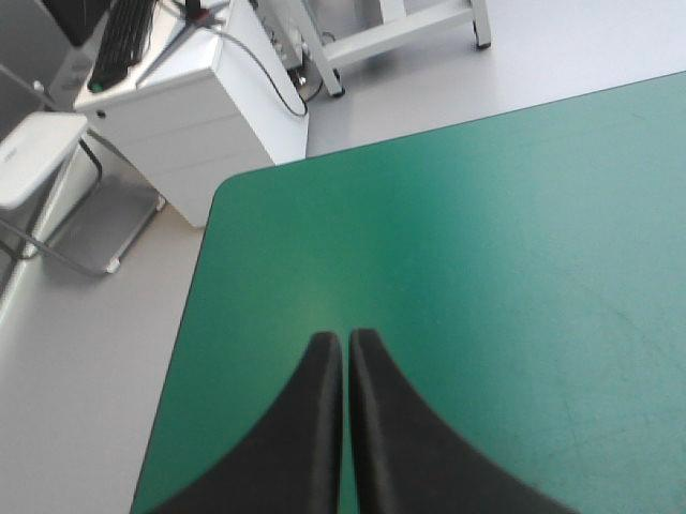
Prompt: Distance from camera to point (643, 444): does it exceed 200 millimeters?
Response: Yep

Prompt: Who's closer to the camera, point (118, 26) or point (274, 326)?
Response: point (274, 326)

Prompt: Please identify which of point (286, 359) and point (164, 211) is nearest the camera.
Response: point (286, 359)

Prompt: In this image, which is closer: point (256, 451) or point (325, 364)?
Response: point (256, 451)

